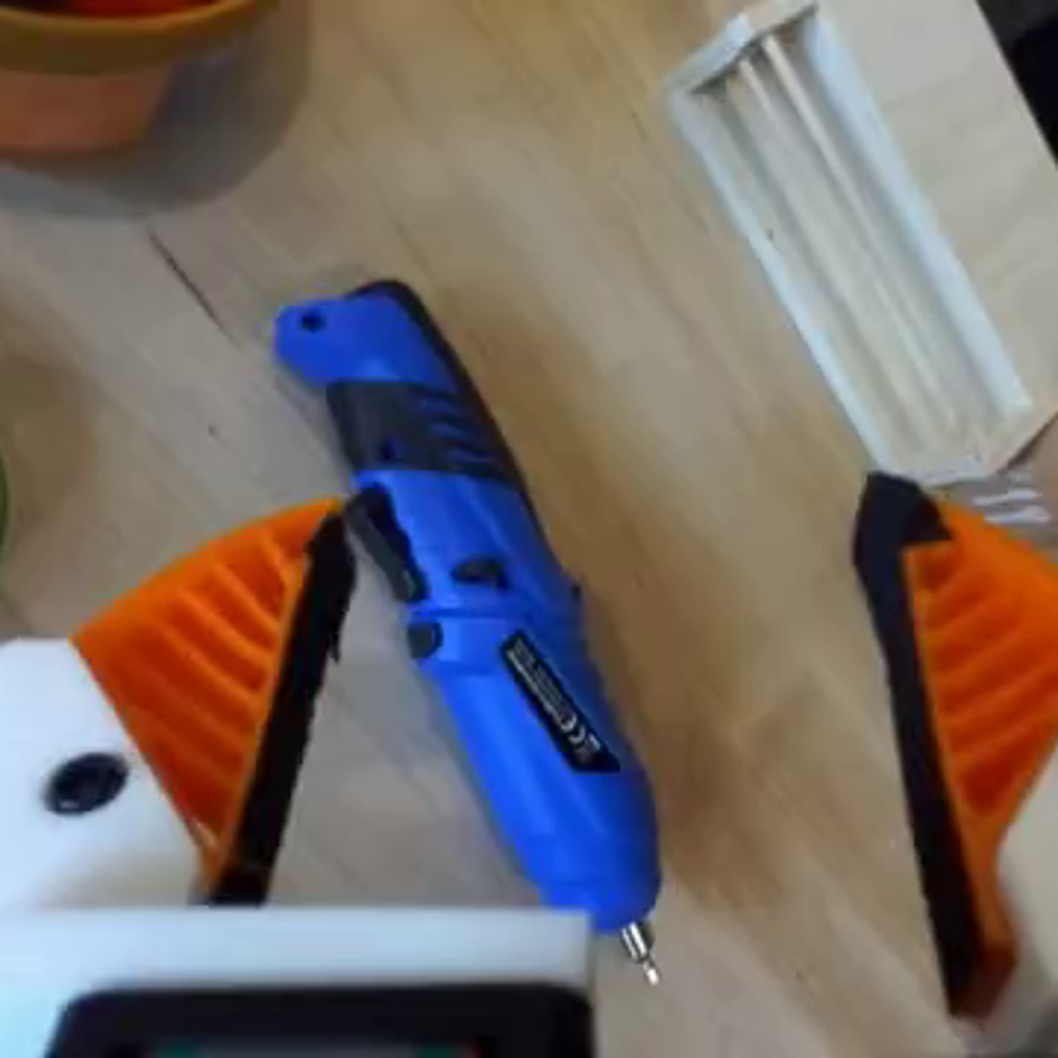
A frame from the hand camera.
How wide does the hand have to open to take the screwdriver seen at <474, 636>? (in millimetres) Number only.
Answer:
52
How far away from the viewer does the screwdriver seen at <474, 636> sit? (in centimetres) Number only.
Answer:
30.1
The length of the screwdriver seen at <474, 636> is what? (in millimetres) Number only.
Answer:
229
